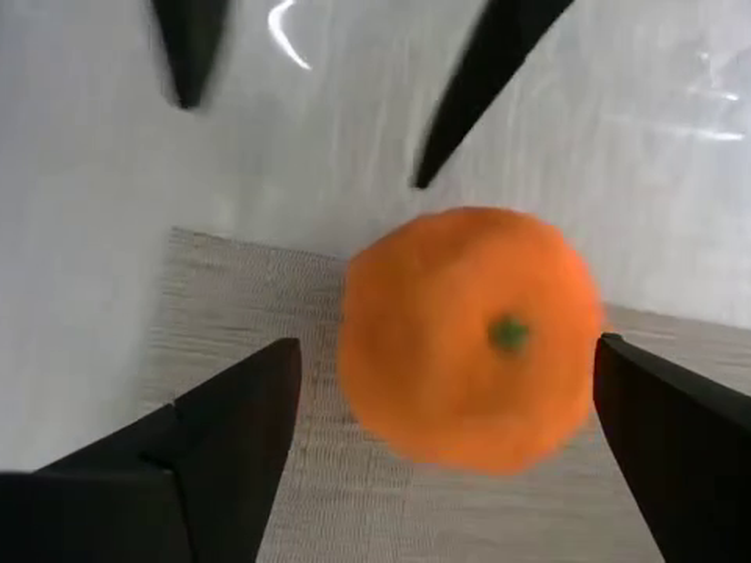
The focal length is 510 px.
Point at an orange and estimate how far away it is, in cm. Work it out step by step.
Location: (468, 335)
Edges: (450, 466), (487, 208)
Span in pixels = sqrt((487 - 450)**2 + (466 - 208)**2) = 261 px
Actual span ~ 6.7 cm
Depth = focal length * actual span / span in pixels = 510 * 6.7 / 261 = 13.1 cm
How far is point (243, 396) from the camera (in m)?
0.08
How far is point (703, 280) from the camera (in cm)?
19.9
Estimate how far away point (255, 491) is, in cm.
8.1
